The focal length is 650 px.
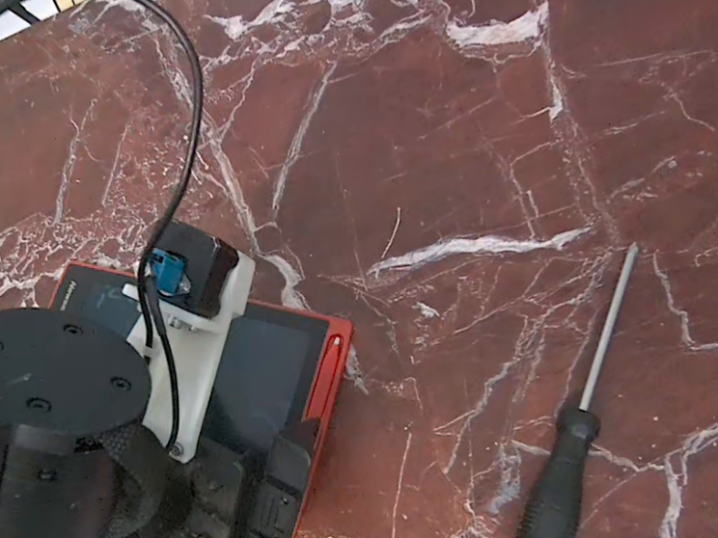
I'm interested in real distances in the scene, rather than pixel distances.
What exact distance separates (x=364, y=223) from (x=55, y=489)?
0.288 m

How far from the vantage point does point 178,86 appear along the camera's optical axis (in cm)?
51.6

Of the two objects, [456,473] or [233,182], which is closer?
[456,473]

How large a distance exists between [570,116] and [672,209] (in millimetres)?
83

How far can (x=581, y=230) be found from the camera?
402mm

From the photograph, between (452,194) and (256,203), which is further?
(256,203)

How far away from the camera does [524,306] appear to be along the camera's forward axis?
1.276ft

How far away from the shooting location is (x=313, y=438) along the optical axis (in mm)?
314

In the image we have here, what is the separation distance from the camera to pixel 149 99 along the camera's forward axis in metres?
0.518

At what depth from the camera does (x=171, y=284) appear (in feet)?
0.880

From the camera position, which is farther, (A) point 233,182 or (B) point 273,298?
(A) point 233,182

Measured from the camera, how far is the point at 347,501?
360mm

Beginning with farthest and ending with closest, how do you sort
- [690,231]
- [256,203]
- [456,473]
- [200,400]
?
[256,203]
[690,231]
[456,473]
[200,400]

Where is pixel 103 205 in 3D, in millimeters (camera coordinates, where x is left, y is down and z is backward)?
(195, -43, -484)

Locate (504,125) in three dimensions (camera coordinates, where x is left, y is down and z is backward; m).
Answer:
(-0.090, -0.082, -0.442)

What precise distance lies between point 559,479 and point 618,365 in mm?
74

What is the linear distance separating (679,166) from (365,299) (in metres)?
0.194

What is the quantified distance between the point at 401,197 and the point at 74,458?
0.984 feet

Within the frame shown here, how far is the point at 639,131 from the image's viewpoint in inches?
16.58

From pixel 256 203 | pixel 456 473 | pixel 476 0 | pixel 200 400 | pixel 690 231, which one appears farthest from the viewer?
pixel 476 0

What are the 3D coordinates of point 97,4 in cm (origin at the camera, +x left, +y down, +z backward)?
(22.8, -21.0, -57.4)

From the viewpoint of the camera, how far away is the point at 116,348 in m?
0.205

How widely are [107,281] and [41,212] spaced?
0.096 m
